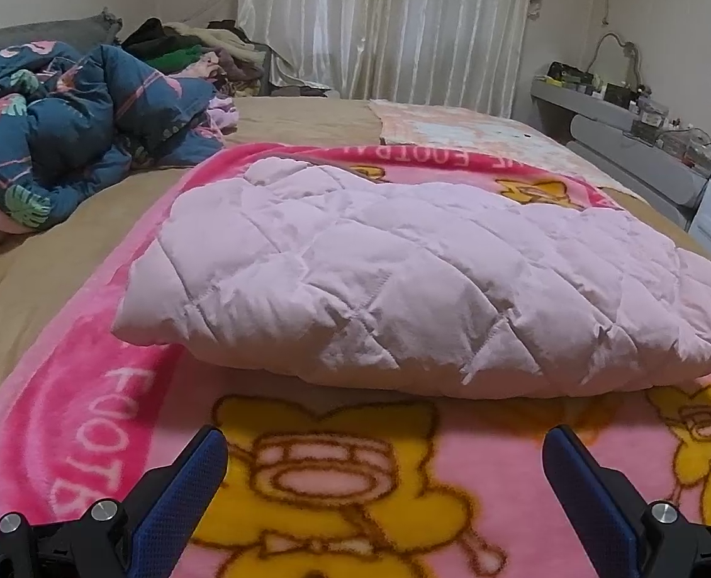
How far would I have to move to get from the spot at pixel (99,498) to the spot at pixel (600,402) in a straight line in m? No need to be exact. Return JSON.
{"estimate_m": 0.40}

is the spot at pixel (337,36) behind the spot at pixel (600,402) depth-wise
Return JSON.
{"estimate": true}

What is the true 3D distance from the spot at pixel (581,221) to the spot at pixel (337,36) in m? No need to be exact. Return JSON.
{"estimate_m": 2.64}

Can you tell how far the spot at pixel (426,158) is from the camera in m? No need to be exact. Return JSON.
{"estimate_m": 0.77}

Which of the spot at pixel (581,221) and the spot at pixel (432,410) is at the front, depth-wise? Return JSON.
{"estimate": "spot at pixel (432,410)"}

